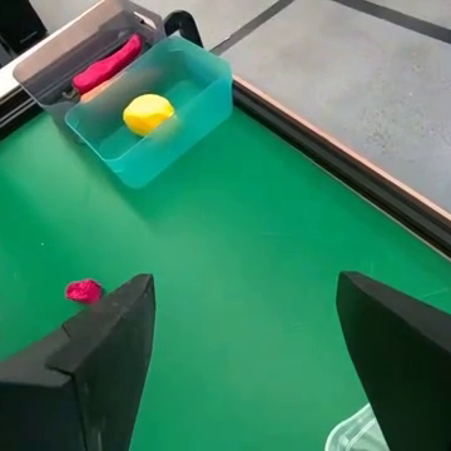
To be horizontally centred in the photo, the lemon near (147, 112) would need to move right.
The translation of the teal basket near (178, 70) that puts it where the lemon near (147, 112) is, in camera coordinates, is 1.4 inches to the left, 3.0 inches down and 2.6 inches back.
